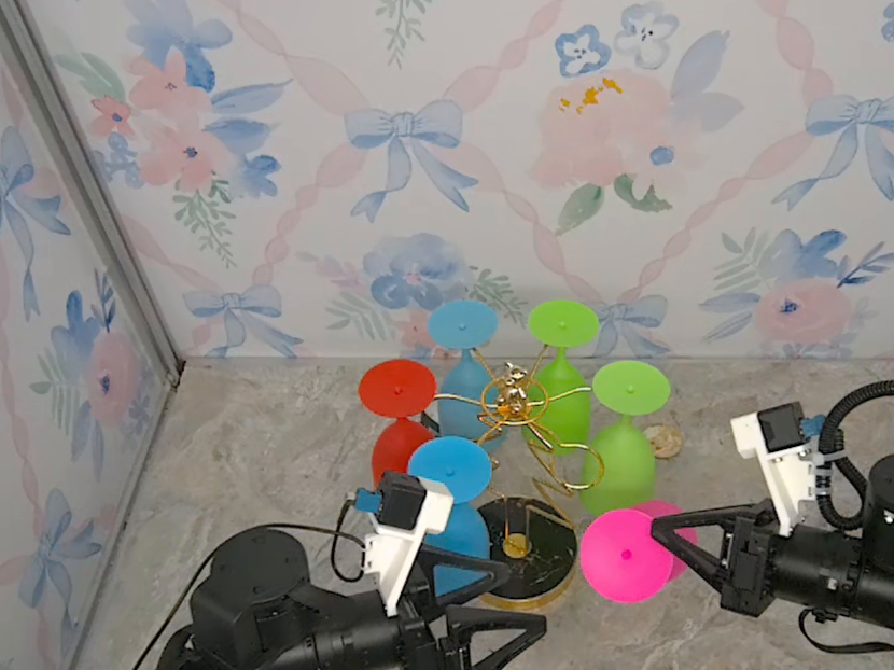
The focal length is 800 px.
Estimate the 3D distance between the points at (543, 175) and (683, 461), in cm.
42.9
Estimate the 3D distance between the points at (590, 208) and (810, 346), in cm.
43.9
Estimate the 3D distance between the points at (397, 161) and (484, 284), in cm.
22.5
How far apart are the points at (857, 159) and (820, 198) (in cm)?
6.4
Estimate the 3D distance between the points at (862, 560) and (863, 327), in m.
0.79
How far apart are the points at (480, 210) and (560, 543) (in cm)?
45.2
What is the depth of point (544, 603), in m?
0.98
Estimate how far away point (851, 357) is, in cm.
127.2
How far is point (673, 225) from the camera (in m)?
1.09
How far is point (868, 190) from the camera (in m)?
1.04
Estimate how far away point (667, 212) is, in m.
1.08
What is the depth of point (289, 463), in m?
1.11
